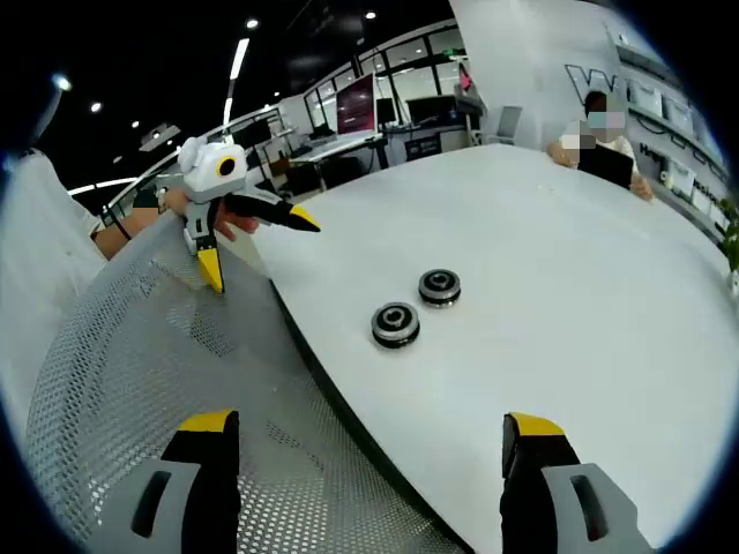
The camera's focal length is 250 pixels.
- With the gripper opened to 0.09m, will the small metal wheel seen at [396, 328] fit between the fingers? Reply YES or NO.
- YES
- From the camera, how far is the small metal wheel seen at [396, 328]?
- ~204mm
